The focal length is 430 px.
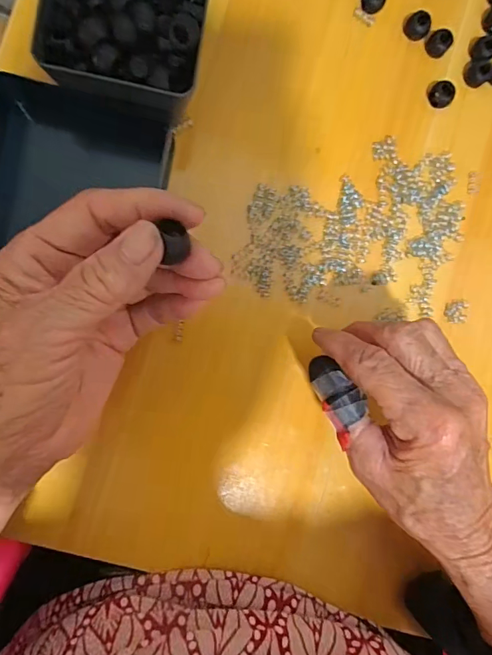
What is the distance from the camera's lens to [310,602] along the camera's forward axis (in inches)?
11.20

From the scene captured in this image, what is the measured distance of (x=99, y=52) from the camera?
23.1cm

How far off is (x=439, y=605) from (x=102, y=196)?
322 millimetres

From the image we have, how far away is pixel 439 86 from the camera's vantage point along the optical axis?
12.28 inches

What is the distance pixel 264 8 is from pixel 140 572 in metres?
0.40

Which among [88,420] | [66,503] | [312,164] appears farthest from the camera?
[312,164]

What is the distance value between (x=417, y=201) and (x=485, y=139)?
0.253 feet

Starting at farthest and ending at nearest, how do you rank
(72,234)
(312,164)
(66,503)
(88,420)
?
(312,164)
(66,503)
(88,420)
(72,234)

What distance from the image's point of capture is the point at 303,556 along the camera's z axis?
1.003ft

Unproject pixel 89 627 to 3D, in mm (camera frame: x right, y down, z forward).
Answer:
(-88, 169, 236)

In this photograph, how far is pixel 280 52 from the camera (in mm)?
307

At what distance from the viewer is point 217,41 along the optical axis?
301 millimetres

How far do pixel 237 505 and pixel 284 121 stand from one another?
0.27 metres

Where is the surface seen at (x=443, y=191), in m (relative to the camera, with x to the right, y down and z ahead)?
(0.144, -0.099, 0.316)

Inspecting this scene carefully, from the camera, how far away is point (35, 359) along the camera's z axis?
0.500 ft

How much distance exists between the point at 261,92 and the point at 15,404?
0.26 meters

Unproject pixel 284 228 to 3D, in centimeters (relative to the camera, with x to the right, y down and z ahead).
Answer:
(2.7, -6.9, 30.2)

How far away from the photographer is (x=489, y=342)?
0.33 metres

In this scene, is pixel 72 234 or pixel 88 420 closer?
pixel 72 234

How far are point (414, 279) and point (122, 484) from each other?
25.3cm

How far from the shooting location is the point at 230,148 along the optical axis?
30.0cm

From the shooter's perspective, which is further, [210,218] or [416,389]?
[210,218]

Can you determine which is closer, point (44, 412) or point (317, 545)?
point (44, 412)
